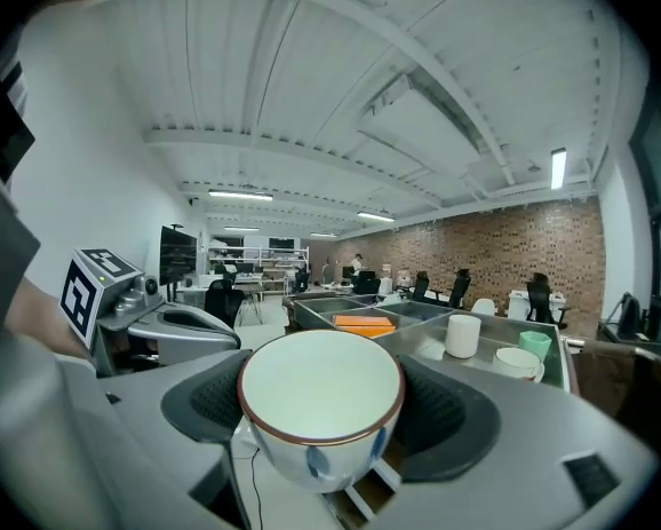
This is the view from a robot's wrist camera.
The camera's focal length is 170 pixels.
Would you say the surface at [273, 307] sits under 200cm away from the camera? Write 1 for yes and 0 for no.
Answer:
0
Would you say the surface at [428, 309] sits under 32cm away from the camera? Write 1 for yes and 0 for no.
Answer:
0
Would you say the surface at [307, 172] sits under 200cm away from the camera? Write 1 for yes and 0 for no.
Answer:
0
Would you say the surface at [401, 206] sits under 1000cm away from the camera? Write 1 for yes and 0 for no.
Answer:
1
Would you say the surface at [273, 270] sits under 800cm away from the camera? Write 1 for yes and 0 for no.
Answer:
1
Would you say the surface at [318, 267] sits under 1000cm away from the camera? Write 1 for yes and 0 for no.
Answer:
1
